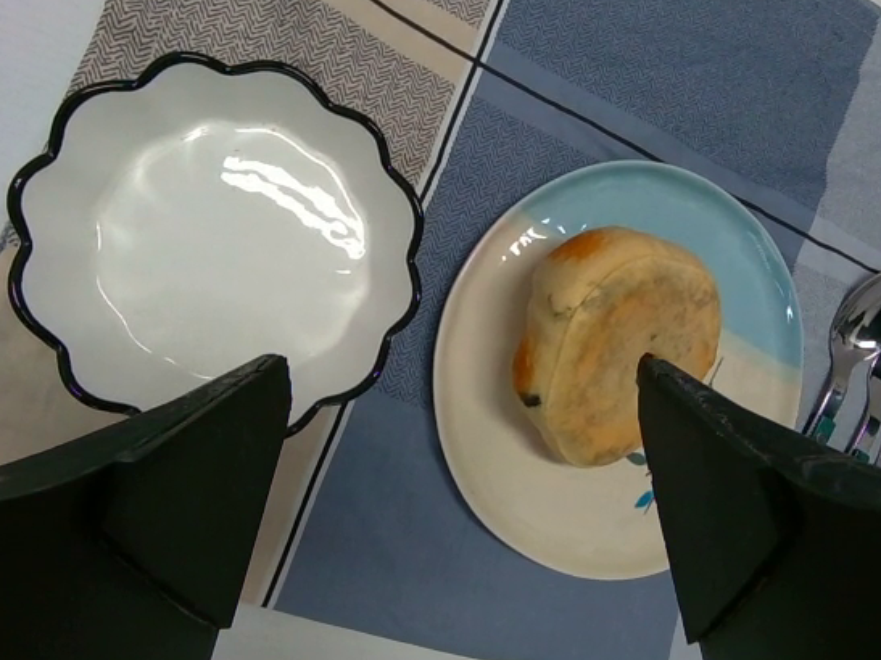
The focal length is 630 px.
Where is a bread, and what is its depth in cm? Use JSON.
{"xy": [619, 293], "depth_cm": 25.3}
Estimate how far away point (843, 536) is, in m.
0.07
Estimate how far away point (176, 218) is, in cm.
25.1
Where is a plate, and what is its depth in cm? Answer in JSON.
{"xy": [587, 523], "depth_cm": 31.7}
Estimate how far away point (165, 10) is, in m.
0.25
